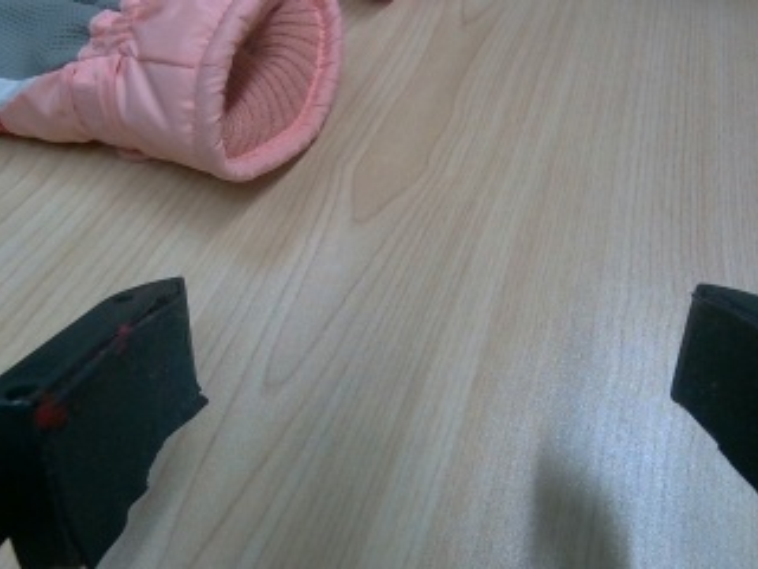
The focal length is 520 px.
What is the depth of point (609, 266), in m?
0.15
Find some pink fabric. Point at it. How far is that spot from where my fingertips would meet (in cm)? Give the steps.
Where the fingertips would meet: at (429, 319), depth ≈ 11.4 cm
Pink fabric: at (200, 84), depth ≈ 13.9 cm
Forward = object depth − fingertip depth = 13.9 − 11.4 = 2.5 cm
Right of the fingertips ≈ -6.0 cm
Down from the fingertips ≈ -6.2 cm
Total distance = √(forward² + right² + down²) = √(2.5² + (-6.0)² + (-6.2)²) = 9.0 cm
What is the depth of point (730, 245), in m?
0.15
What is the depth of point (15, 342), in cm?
13.8
